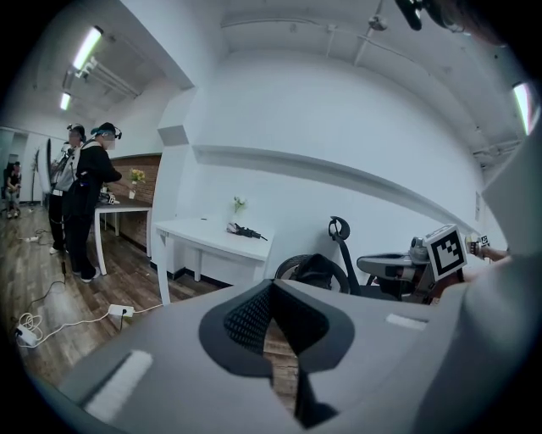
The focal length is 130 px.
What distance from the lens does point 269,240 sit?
3.086ft

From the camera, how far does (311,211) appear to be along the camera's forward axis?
116.3cm

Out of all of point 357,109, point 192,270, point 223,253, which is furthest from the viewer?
point 192,270

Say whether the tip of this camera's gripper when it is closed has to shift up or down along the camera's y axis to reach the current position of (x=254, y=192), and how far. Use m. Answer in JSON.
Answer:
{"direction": "up", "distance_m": 0.281}

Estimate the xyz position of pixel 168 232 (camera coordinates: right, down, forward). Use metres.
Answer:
(-0.640, 0.102, 0.675)

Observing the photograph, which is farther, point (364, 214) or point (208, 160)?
point (208, 160)

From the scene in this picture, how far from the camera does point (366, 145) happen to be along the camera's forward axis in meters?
0.922

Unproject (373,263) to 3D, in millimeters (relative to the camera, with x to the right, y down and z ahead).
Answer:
(183, 83, 185)

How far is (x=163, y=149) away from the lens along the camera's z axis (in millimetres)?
1105

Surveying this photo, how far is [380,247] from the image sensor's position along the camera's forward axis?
1.096 metres

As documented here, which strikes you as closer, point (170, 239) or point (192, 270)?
point (170, 239)

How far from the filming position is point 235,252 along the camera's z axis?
61.8cm

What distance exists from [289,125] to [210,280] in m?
1.797

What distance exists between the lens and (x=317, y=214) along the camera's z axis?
1158 mm

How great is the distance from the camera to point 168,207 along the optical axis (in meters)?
1.116

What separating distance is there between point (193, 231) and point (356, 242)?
4.647 ft

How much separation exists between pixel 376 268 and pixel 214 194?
135.9 cm

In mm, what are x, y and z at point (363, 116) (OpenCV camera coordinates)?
(915, -989, 902)

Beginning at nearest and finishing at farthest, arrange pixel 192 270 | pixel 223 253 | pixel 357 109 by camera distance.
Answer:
pixel 223 253 < pixel 357 109 < pixel 192 270

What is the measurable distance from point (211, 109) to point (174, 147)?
1.852 ft

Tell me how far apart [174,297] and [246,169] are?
1.456 metres

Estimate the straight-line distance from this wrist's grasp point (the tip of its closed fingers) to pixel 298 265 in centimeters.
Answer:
101.4

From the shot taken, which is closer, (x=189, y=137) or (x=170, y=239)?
(x=189, y=137)

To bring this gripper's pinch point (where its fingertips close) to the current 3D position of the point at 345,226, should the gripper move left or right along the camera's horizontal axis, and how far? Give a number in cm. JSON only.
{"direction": "right", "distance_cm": 51.4}

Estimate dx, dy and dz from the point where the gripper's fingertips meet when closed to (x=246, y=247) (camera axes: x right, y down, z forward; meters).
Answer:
(-0.140, 0.119, 0.573)

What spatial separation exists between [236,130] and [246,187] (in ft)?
1.834

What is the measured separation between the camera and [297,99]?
96.3 centimetres
